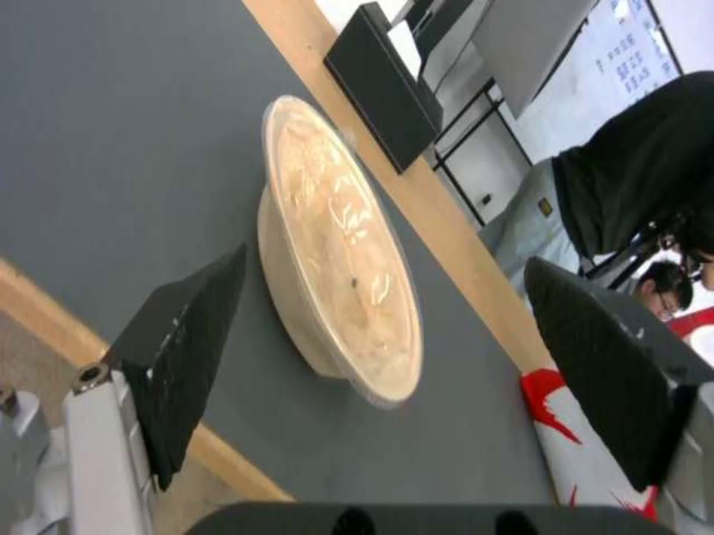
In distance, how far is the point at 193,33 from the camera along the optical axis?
37.3 cm

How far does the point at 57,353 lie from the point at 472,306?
62.1cm

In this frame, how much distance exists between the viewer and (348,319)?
1.048ft

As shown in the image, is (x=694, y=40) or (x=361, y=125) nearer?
(x=361, y=125)

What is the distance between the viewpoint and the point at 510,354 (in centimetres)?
72.6

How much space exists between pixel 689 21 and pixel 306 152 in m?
3.13

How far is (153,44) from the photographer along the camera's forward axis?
325 millimetres

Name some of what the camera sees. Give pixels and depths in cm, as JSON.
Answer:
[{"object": "bowl", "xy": [342, 253], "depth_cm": 34.8}]

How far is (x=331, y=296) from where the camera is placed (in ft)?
1.07

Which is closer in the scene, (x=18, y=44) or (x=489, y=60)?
(x=18, y=44)

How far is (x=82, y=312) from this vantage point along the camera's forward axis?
20.2 centimetres

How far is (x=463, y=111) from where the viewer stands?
2.71 metres

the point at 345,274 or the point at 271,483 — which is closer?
the point at 271,483

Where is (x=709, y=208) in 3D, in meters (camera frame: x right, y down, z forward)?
(1.018, -0.131, 1.030)

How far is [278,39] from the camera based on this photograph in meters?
0.52

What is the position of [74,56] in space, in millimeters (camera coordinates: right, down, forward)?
(-206, -117, 263)

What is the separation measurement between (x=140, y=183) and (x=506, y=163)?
9.915ft

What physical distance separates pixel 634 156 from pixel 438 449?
1.17 metres
